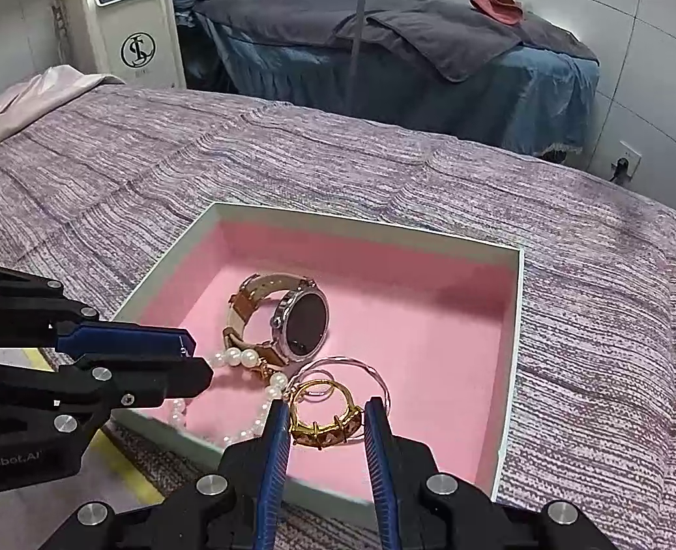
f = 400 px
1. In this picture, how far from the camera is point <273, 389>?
It's about 201 millimeters away.
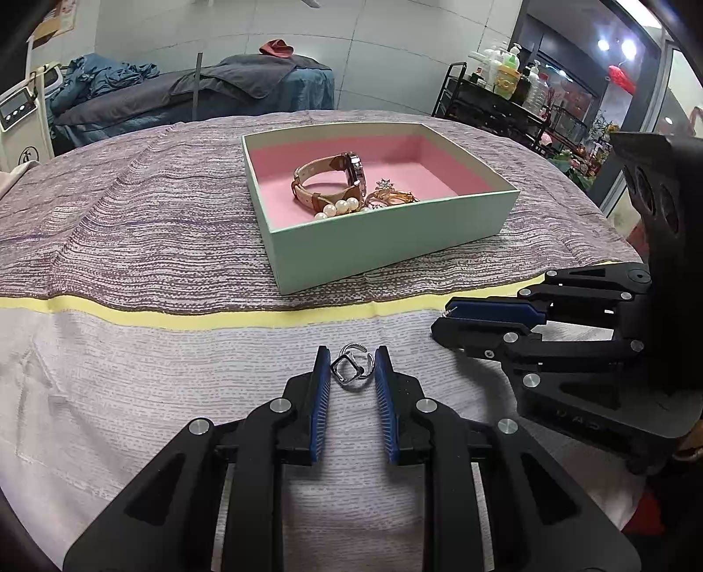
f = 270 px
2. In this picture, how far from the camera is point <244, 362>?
It's about 123 millimeters away.
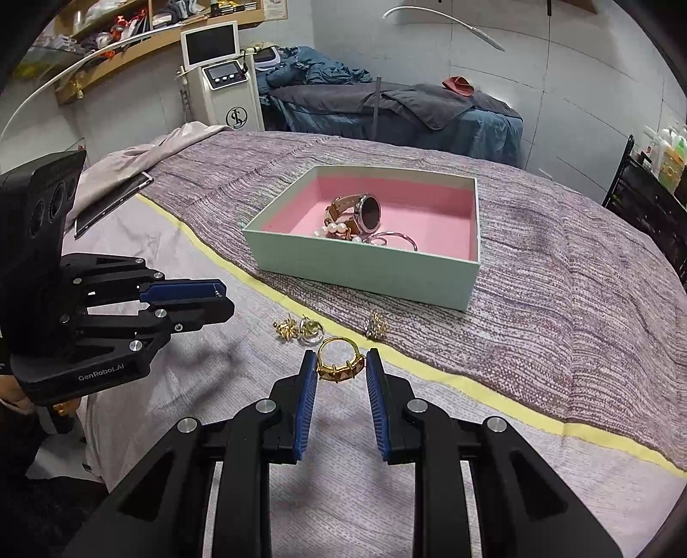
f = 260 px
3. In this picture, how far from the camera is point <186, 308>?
It's about 144 millimeters away.
